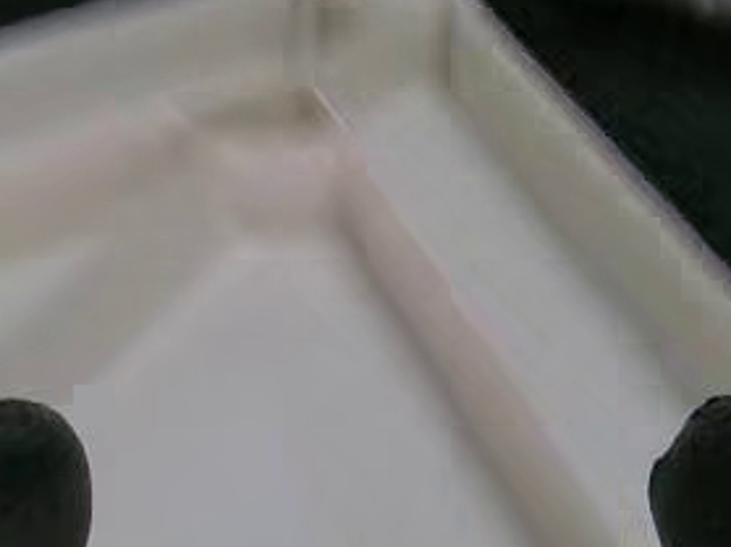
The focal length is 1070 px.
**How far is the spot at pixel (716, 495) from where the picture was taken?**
Maybe 9.3 centimeters.

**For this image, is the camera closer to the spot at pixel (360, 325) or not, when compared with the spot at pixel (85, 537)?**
no

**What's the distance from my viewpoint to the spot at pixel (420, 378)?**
Estimated at 25.1 centimeters.

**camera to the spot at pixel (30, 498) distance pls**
Somewhere near 8.6 centimeters.

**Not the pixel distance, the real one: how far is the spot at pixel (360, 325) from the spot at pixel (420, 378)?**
Looks like 2.5 centimeters.

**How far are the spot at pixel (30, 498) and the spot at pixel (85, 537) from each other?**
roughly 1.6 centimeters

